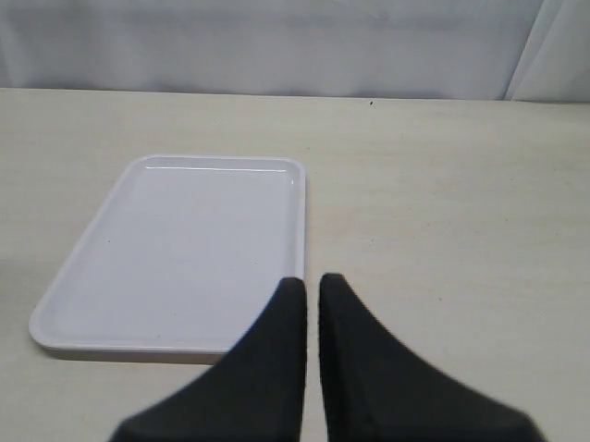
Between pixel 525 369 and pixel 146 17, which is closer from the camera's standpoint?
pixel 525 369

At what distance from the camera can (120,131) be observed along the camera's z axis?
596 mm

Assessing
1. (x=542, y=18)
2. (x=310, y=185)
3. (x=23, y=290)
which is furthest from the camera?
(x=542, y=18)

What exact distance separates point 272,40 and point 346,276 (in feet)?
1.34

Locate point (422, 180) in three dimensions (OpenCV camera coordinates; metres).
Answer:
(0.144, -0.046, 0.517)

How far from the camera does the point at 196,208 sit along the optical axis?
18.25 inches

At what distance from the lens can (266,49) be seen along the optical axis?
65.9 centimetres

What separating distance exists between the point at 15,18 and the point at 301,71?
1.369ft

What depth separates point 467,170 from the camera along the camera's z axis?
1.761 feet

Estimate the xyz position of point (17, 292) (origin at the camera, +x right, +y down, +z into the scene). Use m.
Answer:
(-0.224, 0.058, 0.373)

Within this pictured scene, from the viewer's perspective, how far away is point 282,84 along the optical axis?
693 mm

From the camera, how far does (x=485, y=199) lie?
1.612 ft

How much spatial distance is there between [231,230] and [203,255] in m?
0.04

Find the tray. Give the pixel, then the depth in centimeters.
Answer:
(185,250), 41.4 centimeters

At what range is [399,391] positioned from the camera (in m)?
0.06

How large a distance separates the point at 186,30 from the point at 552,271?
21.68 inches

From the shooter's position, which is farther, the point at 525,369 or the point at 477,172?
the point at 477,172

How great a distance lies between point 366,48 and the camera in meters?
0.65
